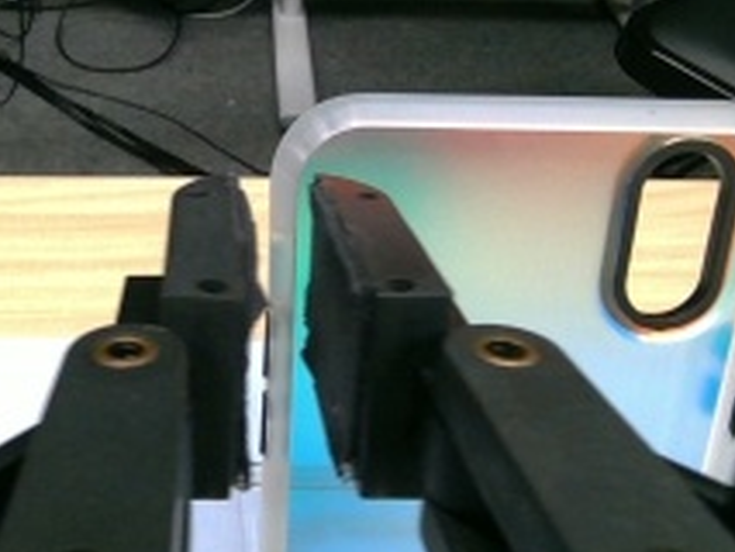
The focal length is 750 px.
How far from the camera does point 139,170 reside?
3.912 feet

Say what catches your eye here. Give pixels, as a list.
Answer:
- phone case [533, 294]

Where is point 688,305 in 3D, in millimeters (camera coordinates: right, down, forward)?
(48, 4, 126)

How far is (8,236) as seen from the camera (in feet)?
0.88

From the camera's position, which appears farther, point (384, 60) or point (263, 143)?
point (384, 60)

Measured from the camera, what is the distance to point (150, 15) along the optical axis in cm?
149.2

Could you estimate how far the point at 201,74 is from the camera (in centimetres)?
138.3

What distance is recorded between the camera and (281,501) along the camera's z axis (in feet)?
0.37

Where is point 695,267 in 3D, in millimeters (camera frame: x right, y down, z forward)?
(123, -4, 315)

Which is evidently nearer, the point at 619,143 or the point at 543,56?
the point at 619,143

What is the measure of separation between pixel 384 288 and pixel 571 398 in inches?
0.80

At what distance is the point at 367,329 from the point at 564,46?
165.0 cm

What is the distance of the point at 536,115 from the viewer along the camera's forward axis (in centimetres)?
10.2

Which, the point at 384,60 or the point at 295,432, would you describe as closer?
the point at 295,432

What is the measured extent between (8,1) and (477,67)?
98.3 cm

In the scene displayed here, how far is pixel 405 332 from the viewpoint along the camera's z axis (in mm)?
80

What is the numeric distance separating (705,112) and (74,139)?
4.122ft

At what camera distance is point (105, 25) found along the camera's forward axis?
1446 mm
